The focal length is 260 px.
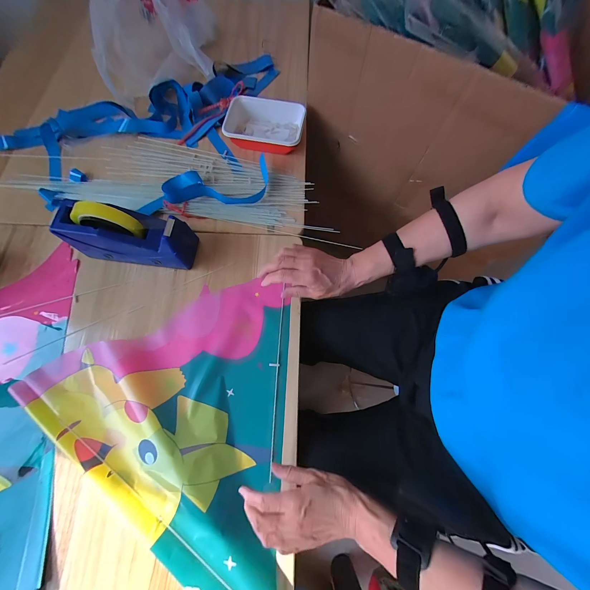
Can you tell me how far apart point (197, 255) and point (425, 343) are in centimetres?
44.8

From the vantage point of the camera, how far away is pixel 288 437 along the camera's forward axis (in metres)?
0.422

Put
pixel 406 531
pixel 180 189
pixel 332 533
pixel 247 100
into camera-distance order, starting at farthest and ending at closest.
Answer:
pixel 247 100, pixel 180 189, pixel 332 533, pixel 406 531

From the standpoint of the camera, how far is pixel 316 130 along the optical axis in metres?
0.607

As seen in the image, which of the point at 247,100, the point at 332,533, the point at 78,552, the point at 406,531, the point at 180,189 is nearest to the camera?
the point at 406,531

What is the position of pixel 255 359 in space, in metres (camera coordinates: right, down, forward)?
(-0.070, 0.113, 0.449)

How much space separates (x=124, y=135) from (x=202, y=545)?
789 millimetres

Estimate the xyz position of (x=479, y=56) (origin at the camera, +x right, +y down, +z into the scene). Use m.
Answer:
(0.280, -0.362, 0.387)

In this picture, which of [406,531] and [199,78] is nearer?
[406,531]

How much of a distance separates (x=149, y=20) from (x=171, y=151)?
327 millimetres

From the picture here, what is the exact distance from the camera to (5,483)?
15.29 inches

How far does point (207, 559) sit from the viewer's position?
0.353m

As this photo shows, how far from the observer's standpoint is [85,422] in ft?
1.349

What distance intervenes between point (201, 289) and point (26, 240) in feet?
1.220

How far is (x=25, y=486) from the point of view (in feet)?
1.274

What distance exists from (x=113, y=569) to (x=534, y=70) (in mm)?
1084

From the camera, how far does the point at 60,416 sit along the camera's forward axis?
0.410 metres

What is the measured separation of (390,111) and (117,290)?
2.015 ft

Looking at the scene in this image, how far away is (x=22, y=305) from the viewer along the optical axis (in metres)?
0.470

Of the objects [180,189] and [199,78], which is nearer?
[180,189]

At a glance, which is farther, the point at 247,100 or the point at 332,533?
the point at 247,100

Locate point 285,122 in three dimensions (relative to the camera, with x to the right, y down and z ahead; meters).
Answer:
(-0.023, -0.400, 0.593)

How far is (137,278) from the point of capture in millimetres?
489
